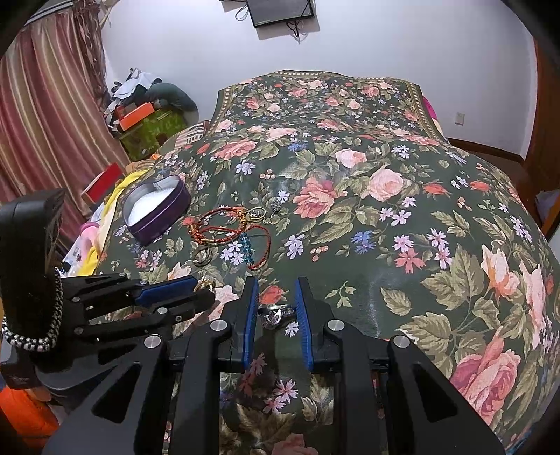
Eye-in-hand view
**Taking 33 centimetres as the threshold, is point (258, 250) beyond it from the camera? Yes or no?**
no

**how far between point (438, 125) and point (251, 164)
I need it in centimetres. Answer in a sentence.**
I get 68.3 centimetres.

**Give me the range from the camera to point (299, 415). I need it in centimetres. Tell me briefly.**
Around 7.8 centimetres.

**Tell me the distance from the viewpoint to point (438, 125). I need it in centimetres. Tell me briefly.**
49.9 centimetres, roughly.

